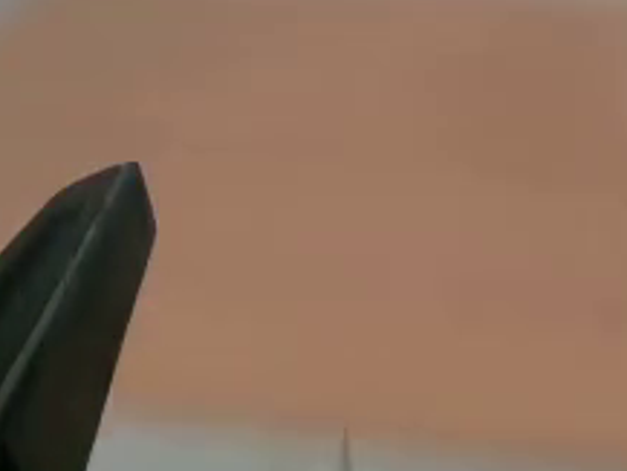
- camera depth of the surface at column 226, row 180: 608 mm
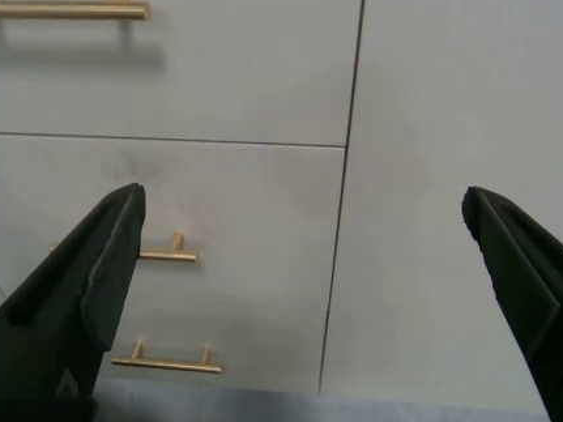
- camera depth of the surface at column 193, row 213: 373 mm
